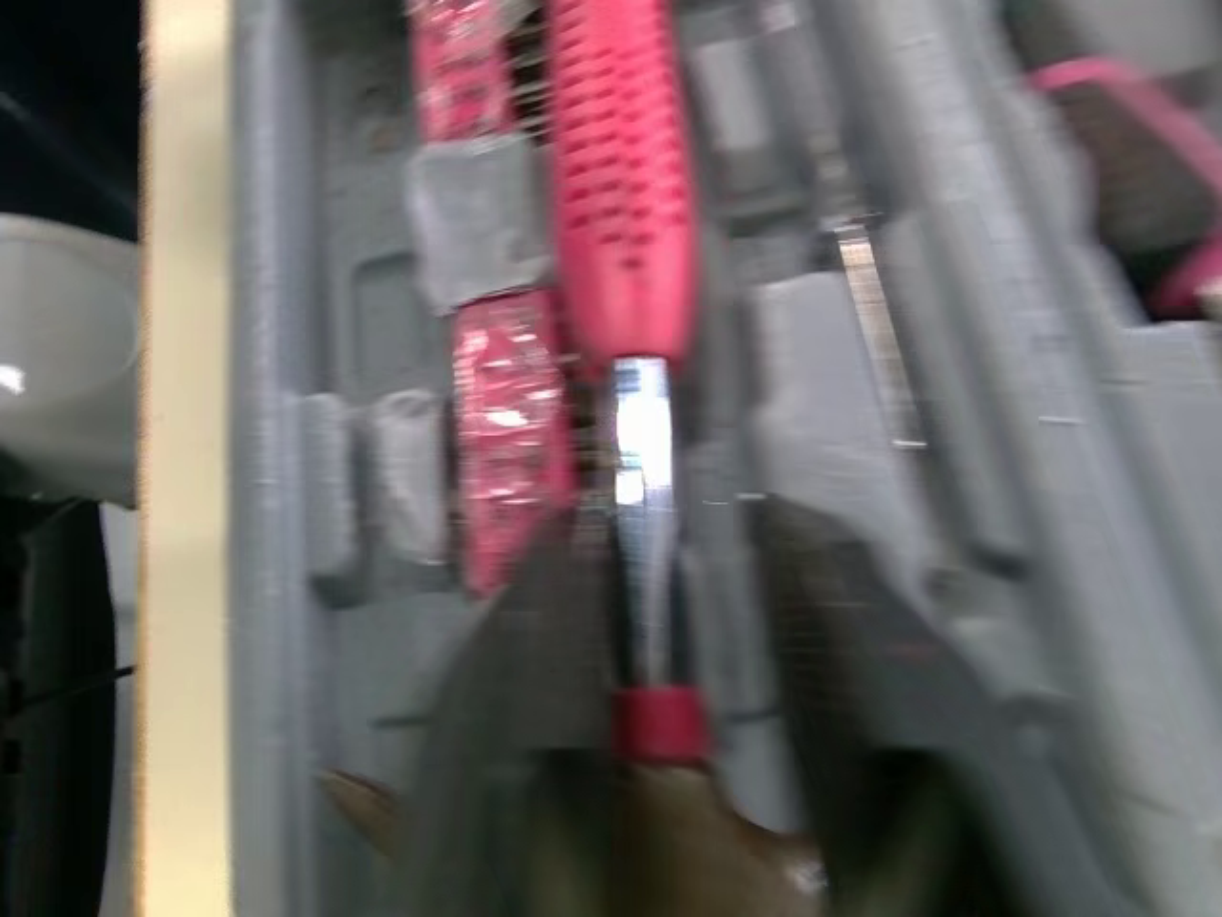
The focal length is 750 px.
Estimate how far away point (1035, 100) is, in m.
0.12
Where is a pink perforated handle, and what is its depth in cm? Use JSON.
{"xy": [625, 201], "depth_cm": 11.2}
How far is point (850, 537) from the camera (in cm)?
8.4
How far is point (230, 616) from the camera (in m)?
0.11
